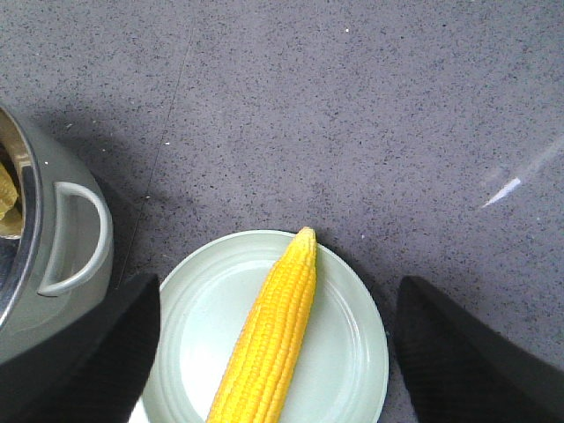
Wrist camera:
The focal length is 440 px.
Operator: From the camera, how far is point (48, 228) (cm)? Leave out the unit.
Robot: 27.2
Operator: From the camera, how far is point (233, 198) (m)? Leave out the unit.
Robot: 0.414
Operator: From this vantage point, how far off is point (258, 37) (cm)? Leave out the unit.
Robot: 47.5
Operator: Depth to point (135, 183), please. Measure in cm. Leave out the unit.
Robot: 42.1
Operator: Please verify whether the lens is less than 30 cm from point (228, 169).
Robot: No.
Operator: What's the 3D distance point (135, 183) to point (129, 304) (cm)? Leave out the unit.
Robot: 34.4
